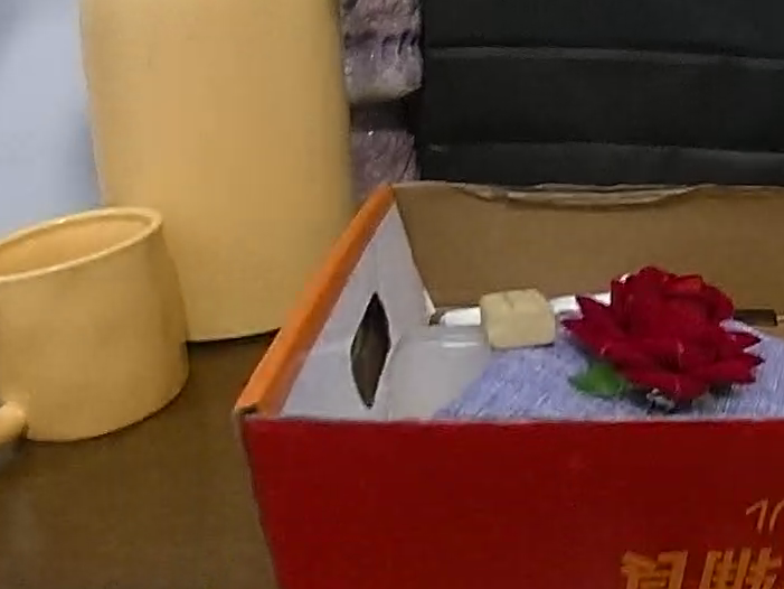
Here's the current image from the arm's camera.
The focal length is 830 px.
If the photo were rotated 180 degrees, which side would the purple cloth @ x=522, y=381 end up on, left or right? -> left
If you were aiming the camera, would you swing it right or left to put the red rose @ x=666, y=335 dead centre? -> right
